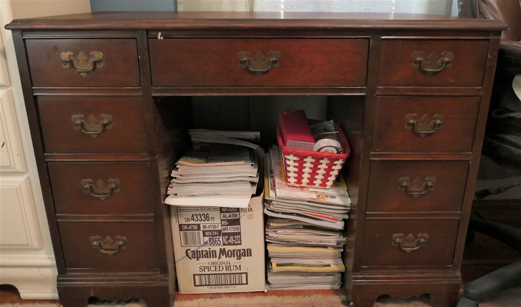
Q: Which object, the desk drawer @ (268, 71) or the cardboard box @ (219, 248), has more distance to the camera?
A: The cardboard box
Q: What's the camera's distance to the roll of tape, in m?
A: Approx. 1.38m
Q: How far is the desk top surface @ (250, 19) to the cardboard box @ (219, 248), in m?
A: Approx. 0.62m
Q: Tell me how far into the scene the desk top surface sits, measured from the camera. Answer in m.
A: Approx. 1.21m
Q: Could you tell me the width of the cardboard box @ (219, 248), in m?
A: Approx. 0.24m
